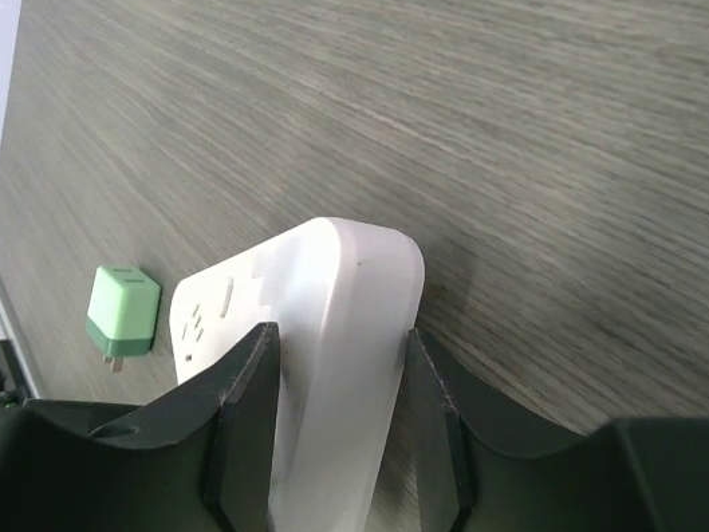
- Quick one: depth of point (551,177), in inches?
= 6
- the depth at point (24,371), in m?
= 0.50
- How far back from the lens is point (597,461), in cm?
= 4
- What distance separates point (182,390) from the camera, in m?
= 0.10
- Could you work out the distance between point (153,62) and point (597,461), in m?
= 0.35
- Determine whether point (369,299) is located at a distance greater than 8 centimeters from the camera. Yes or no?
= Yes
